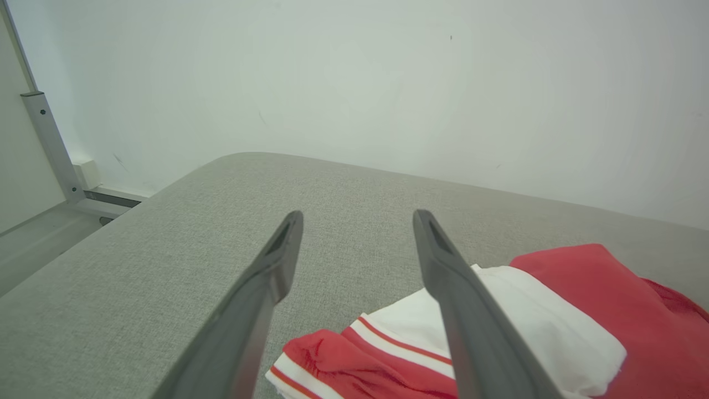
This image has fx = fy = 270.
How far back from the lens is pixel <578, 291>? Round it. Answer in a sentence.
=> From the look of it, pixel <578, 291> is 21 cm from the camera.
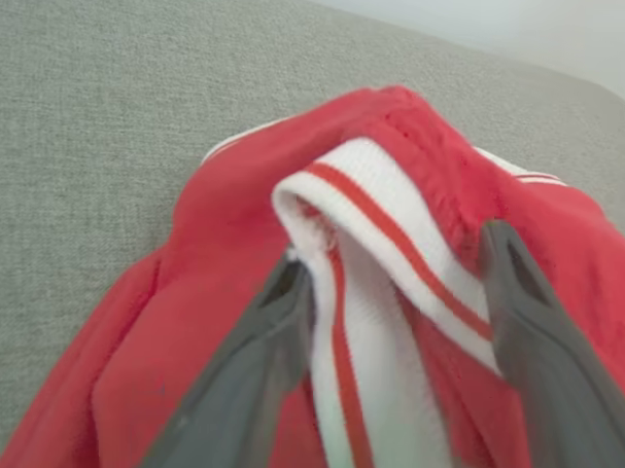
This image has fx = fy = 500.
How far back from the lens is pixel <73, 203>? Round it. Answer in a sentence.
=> From the look of it, pixel <73, 203> is 18 cm from the camera.
